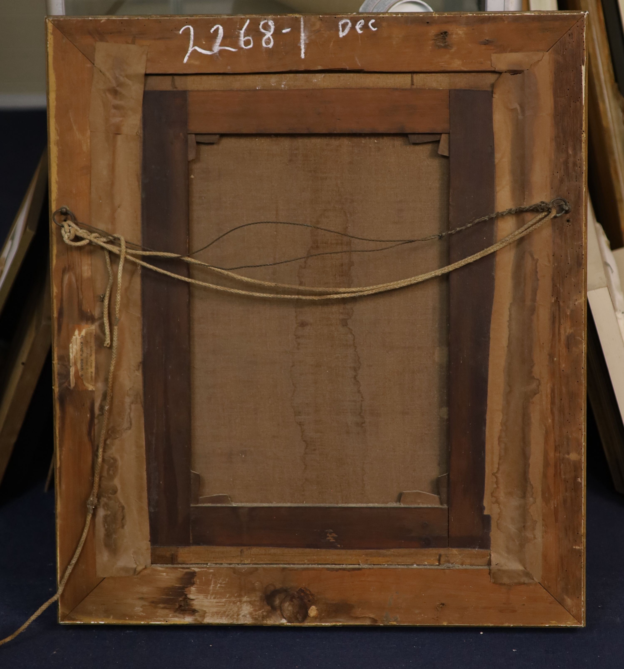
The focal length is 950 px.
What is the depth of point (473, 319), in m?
0.98
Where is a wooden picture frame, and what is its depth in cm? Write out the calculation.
Pixel: (487, 322)
Edges: (305, 17), (342, 621)
Size in the image = √((342 - 305)² + (621 - 17)²) = 605 px
Physical size ≈ 61.8 cm
Depth = focal length × physical size / size in the image = 950 × 61.8 / 605 = 97.0 cm
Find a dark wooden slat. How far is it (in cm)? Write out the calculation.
Pixel: (468, 314)
Edges: (465, 545), (472, 90)
Size in the image = √((472 - 465)² + (545 - 90)²) = 455 px
Physical size ≈ 46.6 cm
Depth = focal length × physical size / size in the image = 950 × 46.6 / 455 = 97.3 cm
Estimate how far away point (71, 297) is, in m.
0.98
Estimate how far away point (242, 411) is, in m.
1.00
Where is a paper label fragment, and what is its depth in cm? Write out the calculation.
Pixel: (82, 358)
Edges: (82, 389), (84, 327)
Size in the image = √((84 - 82)² + (389 - 327)²) = 62 px
Physical size ≈ 6.4 cm
Depth = focal length × physical size / size in the image = 950 × 6.4 / 62 = 98.1 cm
